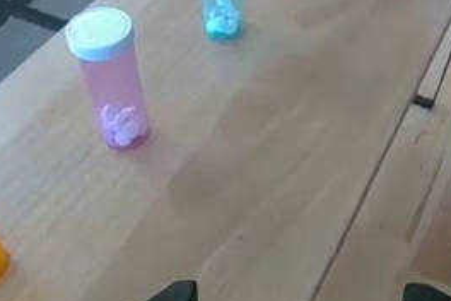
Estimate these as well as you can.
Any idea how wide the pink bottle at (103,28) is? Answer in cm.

2.3 centimetres

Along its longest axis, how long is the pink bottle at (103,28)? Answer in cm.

6.5 centimetres

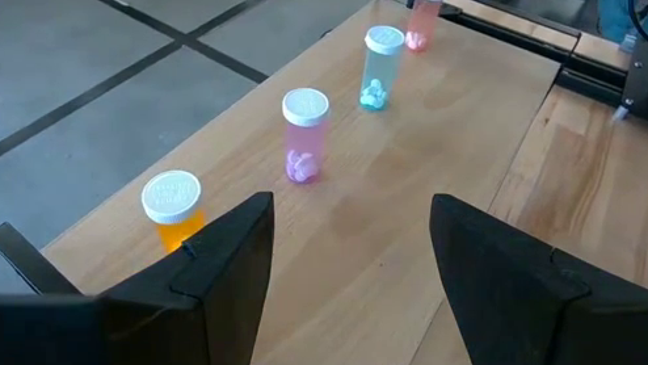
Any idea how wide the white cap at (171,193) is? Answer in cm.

2.6 centimetres

